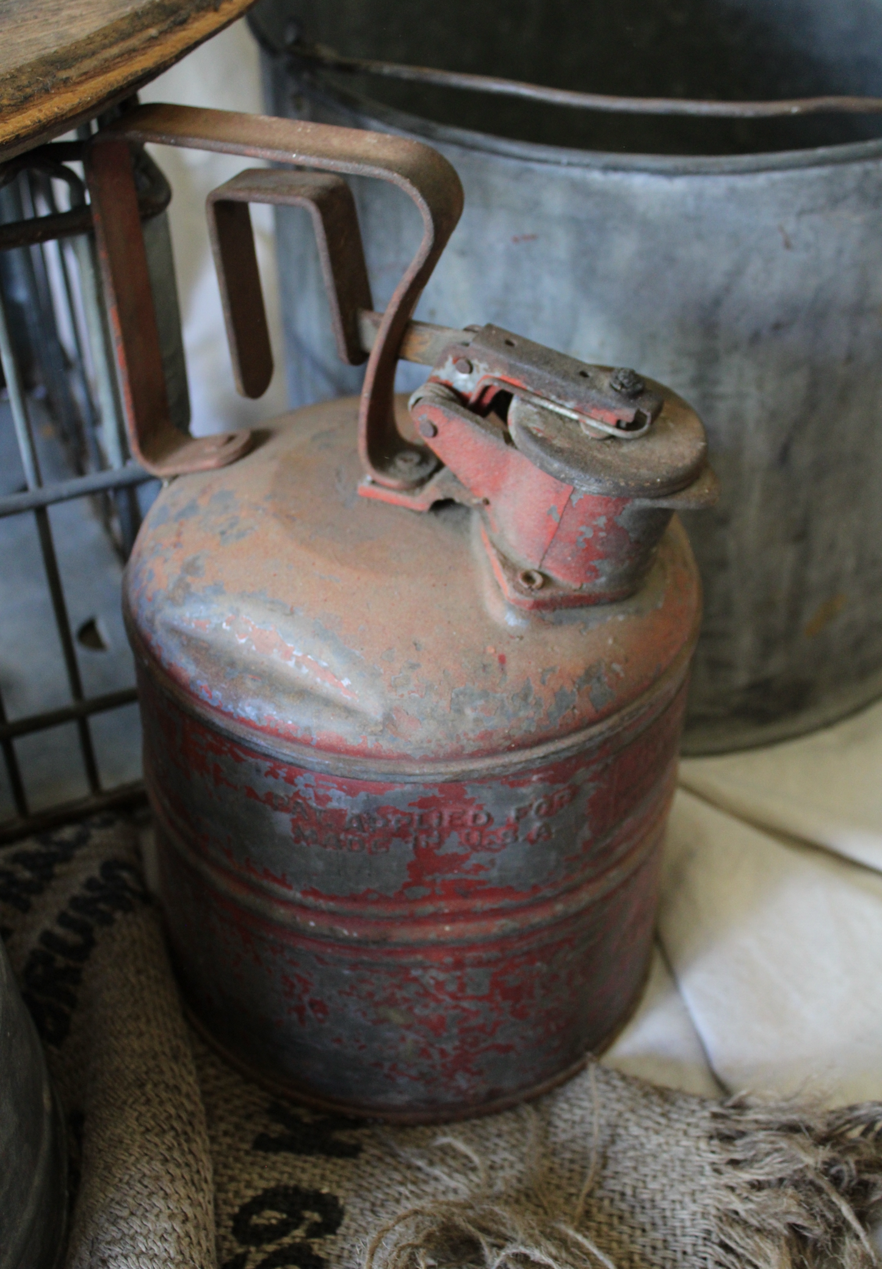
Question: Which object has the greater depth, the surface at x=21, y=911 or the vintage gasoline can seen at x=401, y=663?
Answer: The surface at x=21, y=911.

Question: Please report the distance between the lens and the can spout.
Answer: 495 millimetres.

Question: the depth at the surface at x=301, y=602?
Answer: 524 millimetres.

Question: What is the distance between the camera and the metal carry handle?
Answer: 554 millimetres.

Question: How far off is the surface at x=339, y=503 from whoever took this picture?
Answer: 552 millimetres.

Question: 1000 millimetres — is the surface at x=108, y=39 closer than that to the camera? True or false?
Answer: True.

